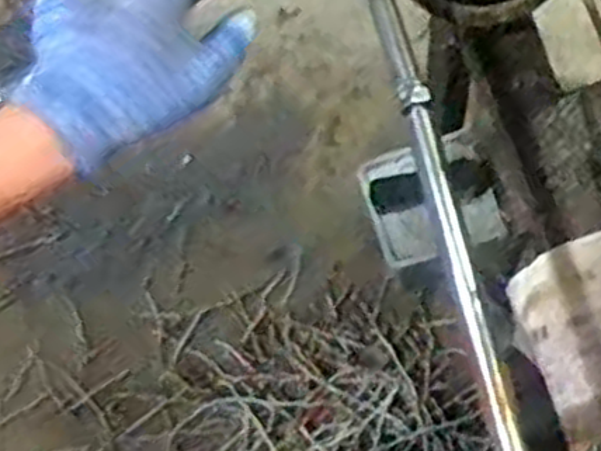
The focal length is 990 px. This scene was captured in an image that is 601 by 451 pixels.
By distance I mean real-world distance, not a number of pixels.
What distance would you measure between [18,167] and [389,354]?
3.116 feet

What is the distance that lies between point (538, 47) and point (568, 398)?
24.5cm

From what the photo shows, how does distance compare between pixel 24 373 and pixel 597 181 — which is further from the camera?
pixel 24 373

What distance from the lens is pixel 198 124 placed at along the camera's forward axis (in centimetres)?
148.9

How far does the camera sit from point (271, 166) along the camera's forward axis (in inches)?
58.07

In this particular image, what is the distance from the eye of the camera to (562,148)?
2.254 feet

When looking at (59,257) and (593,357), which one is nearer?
(593,357)

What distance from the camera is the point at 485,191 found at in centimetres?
73.5

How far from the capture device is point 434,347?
1.353m

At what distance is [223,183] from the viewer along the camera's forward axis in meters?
1.476

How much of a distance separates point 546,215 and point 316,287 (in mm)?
739

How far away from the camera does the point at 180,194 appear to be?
148.0 cm

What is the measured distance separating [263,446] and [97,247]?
37.9cm

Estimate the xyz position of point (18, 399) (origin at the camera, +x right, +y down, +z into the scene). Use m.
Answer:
(-0.386, 0.239, 1.404)

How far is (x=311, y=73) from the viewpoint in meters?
1.522

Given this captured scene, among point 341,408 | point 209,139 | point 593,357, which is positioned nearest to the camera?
point 593,357

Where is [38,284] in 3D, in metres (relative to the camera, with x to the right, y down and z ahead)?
(-0.373, 0.084, 1.453)

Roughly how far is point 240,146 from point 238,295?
23.1cm

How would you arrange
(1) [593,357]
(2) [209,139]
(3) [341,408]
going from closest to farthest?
(1) [593,357]
(3) [341,408]
(2) [209,139]

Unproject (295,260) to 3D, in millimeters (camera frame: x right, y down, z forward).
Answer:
(-7, 50, 1423)

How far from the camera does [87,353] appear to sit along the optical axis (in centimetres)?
141.4

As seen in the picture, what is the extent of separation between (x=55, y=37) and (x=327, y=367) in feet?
3.087
